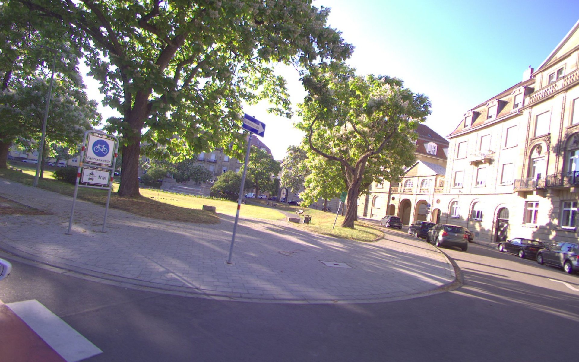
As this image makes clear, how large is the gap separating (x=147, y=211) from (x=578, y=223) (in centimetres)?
2929

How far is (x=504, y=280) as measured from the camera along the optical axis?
9.78 m

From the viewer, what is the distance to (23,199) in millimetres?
10545

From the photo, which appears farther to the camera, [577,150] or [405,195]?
[405,195]

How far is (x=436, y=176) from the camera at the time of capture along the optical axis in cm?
4760

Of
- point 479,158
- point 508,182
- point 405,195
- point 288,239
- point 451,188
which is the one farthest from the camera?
point 405,195

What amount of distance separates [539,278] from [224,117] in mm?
17536

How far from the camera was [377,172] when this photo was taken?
26.4 metres

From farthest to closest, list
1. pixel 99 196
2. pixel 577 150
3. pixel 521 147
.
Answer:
pixel 521 147 → pixel 577 150 → pixel 99 196

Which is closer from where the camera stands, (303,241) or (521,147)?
(303,241)

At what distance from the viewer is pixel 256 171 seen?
228 ft

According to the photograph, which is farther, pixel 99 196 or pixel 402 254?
pixel 99 196

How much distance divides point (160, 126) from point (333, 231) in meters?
8.82

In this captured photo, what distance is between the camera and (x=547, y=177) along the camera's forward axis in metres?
25.5

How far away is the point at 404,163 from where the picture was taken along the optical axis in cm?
2843

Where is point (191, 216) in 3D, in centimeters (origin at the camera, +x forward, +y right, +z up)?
(1174, -391, -104)

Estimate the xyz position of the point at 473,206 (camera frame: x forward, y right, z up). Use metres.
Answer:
(38.31, 23.51, -2.19)

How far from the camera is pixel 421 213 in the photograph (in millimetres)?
61811

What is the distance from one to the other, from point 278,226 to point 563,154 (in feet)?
86.5

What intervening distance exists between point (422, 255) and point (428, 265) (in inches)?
101

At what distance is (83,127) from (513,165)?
42.3m

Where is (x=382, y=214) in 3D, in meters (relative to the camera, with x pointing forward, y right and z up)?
(60.10, 18.58, -5.00)

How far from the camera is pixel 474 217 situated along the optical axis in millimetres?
38361
